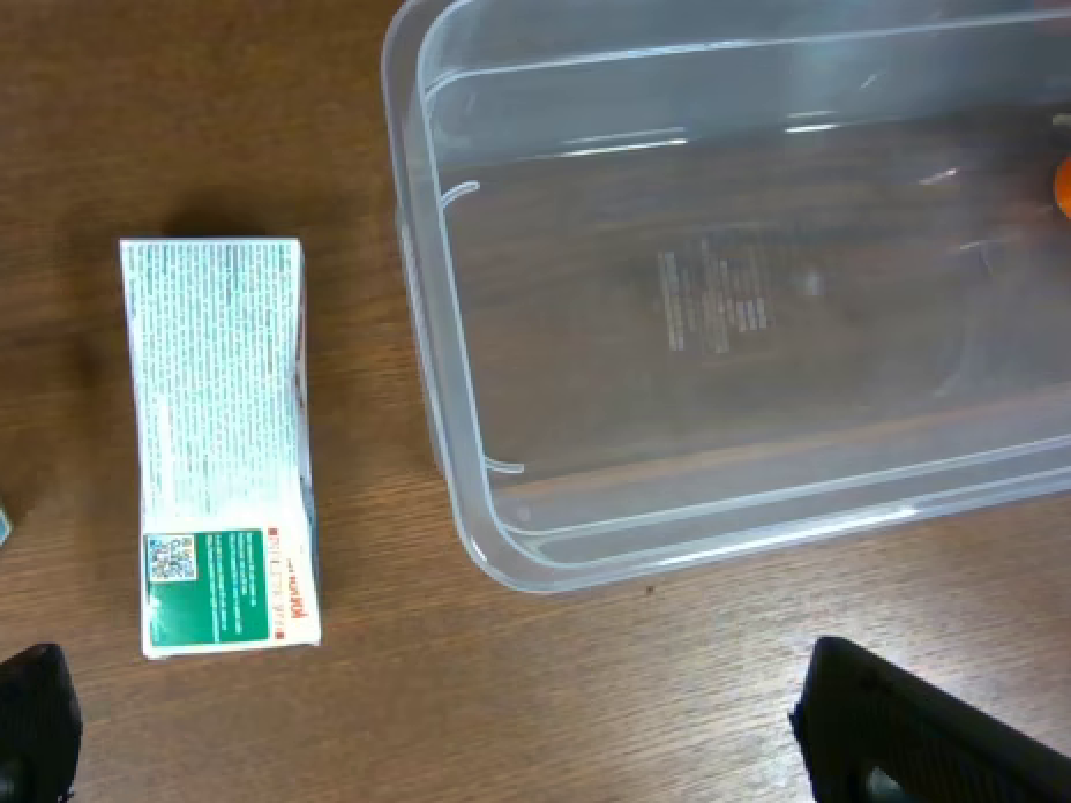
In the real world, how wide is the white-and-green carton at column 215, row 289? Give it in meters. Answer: Maybe 0.047 meters.
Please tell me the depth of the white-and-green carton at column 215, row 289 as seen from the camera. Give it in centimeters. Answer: Around 21.4 centimeters.
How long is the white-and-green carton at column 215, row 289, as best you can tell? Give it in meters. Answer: My estimate is 0.117 meters.
